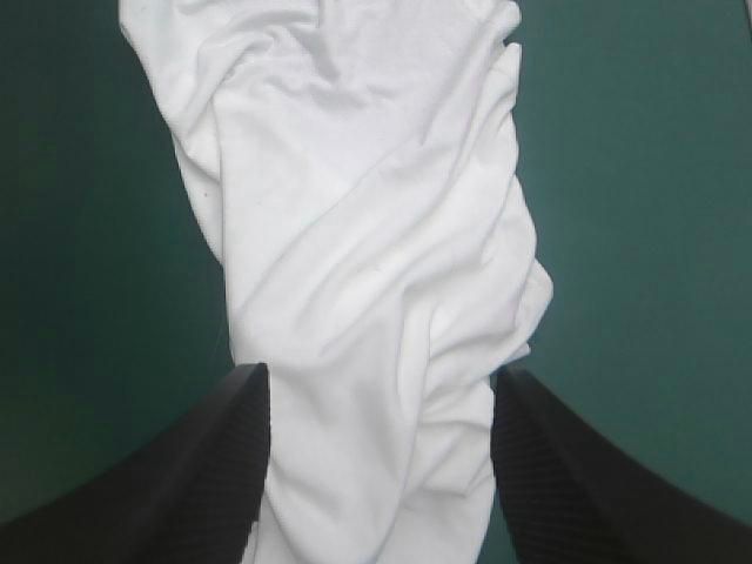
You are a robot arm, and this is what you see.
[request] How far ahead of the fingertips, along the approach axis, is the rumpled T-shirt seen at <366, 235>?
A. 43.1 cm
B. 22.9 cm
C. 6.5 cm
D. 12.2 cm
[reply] B
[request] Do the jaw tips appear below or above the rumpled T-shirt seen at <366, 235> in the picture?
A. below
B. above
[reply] A
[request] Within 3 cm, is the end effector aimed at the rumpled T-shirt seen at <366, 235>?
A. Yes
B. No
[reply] B
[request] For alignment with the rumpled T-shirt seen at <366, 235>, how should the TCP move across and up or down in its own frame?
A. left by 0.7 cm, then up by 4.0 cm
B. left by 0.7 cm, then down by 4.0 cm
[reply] B
